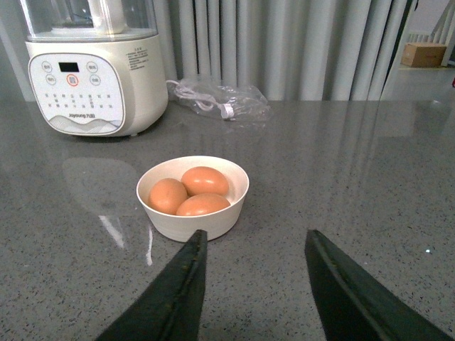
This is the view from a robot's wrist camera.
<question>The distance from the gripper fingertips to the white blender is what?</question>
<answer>The white blender is 42.4 centimeters away.</answer>
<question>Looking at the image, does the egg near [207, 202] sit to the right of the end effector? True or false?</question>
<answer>false</answer>
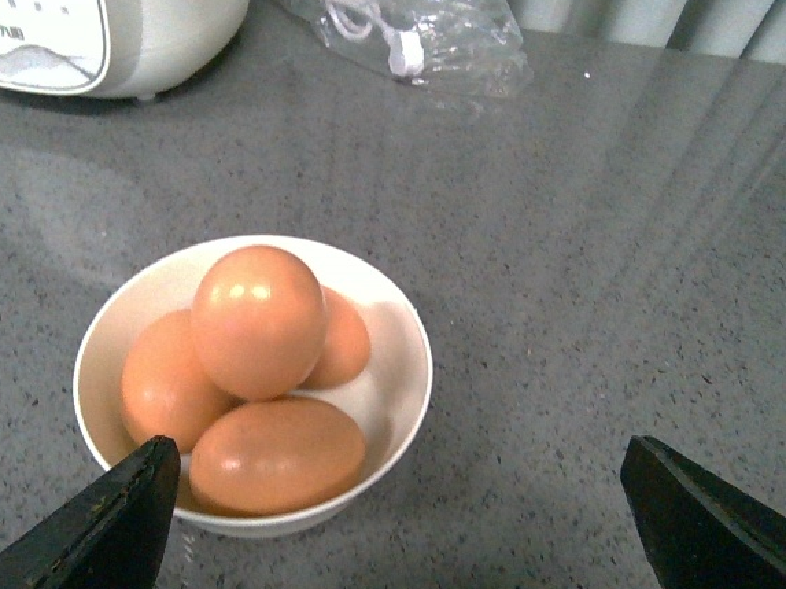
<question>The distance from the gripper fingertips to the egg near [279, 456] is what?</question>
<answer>The egg near [279, 456] is 7.1 centimeters away.</answer>
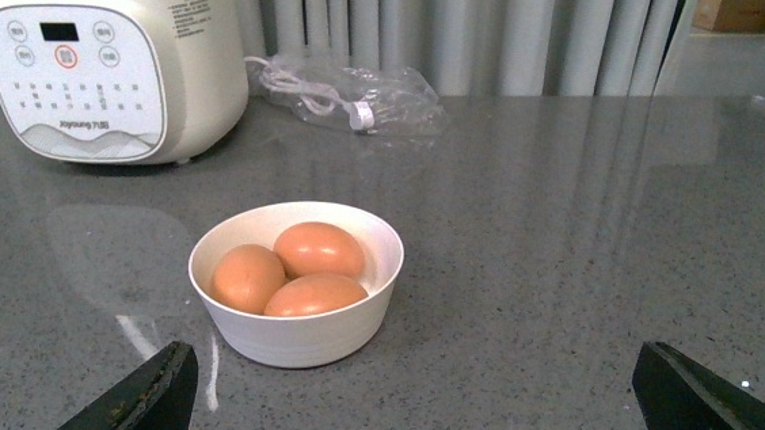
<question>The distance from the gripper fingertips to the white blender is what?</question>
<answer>The white blender is 42.3 centimeters away.</answer>
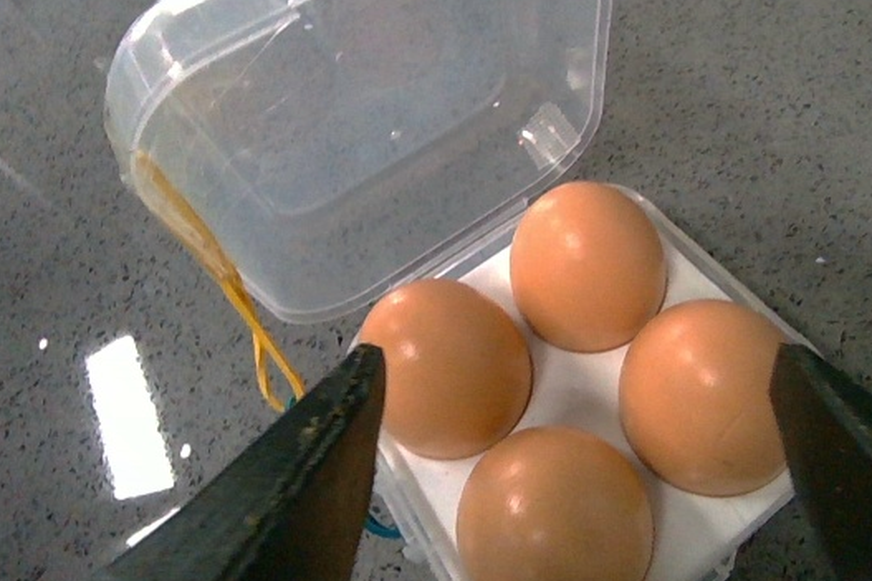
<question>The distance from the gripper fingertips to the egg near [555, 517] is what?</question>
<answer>The egg near [555, 517] is 4.4 centimeters away.</answer>
